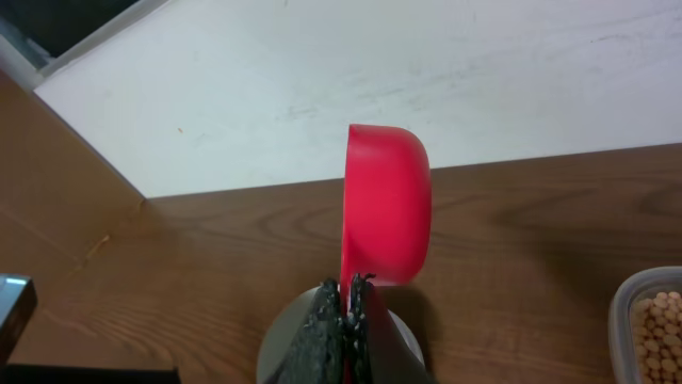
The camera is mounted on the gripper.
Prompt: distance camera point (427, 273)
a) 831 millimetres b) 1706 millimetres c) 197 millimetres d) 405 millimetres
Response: d) 405 millimetres

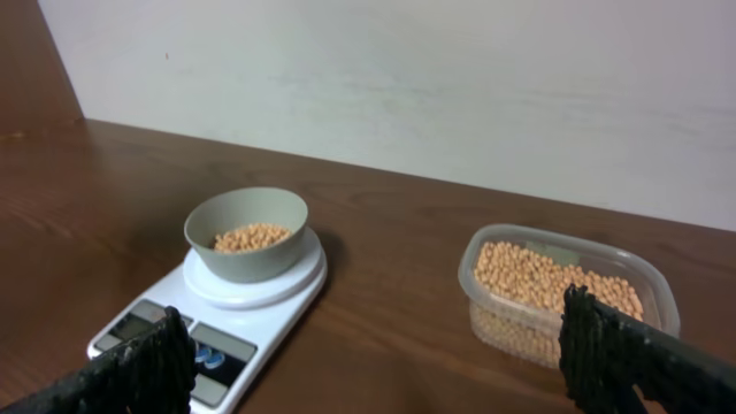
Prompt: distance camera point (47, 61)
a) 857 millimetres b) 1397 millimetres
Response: a) 857 millimetres

